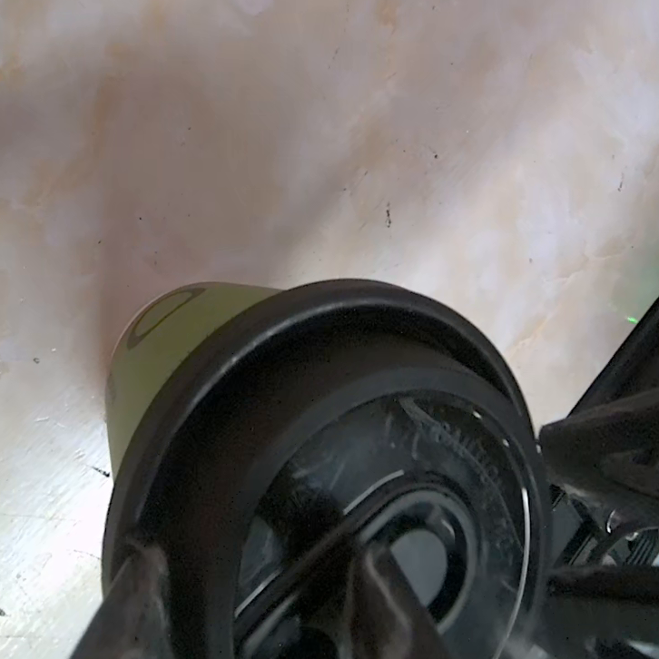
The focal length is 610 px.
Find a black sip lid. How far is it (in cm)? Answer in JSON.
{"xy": [390, 440], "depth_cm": 9.9}
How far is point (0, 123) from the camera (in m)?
0.186
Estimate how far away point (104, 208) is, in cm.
20.0
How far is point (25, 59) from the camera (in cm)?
18.7
